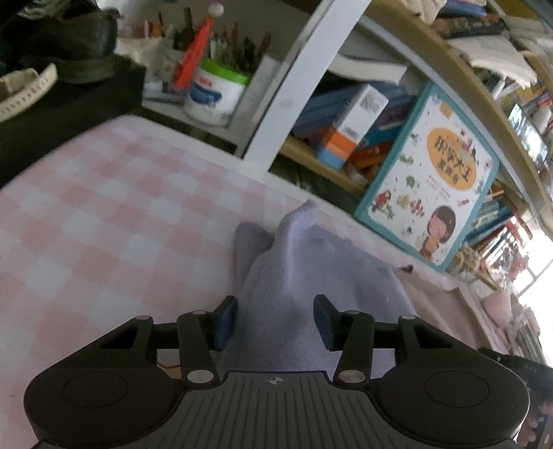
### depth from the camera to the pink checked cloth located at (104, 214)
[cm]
16.9

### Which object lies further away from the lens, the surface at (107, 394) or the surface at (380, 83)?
surface at (380, 83)

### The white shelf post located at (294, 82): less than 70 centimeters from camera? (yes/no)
Yes

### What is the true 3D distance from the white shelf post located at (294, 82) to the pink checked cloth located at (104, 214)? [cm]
27.0

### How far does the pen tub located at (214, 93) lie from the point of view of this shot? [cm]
34.9

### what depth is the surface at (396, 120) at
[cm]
39.2

